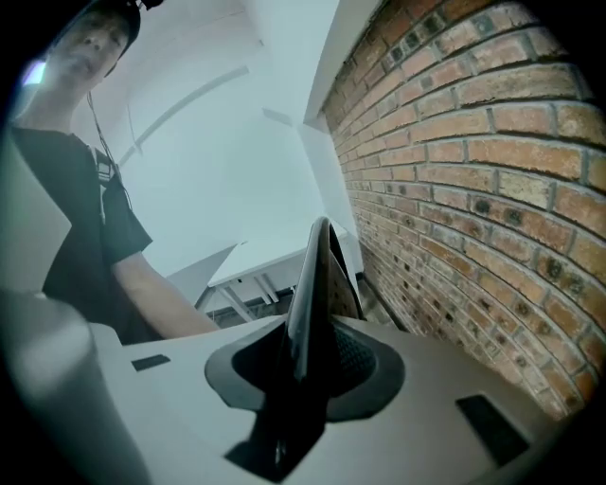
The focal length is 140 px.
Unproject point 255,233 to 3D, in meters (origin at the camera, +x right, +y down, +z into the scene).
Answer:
(-0.421, -0.087, 1.117)

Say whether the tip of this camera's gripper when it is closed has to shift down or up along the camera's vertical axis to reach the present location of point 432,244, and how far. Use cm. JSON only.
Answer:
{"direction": "up", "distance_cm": 5.1}

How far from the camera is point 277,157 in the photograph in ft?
2.973

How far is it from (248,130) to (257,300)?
1.552 metres

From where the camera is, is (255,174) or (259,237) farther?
(259,237)

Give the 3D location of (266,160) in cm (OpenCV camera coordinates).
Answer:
(-28.9, -59.7, 91.1)

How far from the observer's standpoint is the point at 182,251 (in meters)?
1.161

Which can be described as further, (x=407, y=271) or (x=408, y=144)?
(x=407, y=271)

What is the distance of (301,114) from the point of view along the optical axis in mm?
692

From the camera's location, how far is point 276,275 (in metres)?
1.328

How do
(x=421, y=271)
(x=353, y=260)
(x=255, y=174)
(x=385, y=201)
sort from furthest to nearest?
(x=353, y=260) → (x=255, y=174) → (x=385, y=201) → (x=421, y=271)

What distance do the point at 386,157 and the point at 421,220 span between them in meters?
0.260

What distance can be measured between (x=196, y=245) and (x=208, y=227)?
0.850ft

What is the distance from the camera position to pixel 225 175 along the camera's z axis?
0.938m

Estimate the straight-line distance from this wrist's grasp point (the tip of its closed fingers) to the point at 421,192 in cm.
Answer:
48.3

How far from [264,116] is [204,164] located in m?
0.590

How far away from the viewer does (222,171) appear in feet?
3.036

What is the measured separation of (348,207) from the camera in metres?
1.034

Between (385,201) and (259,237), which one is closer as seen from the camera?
(385,201)

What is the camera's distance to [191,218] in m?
1.040

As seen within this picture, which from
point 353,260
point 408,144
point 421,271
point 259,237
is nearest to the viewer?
point 408,144

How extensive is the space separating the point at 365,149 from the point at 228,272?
93.3 cm

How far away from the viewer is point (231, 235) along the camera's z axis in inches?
44.09

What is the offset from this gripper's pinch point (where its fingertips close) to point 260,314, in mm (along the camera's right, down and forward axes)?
(-465, 672, 1228)

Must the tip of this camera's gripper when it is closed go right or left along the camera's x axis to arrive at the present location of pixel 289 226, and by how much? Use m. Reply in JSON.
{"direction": "left", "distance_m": 0.123}

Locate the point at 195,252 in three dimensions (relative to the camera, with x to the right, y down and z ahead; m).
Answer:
(-1.080, 0.080, 1.174)

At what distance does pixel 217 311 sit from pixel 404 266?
1871 mm
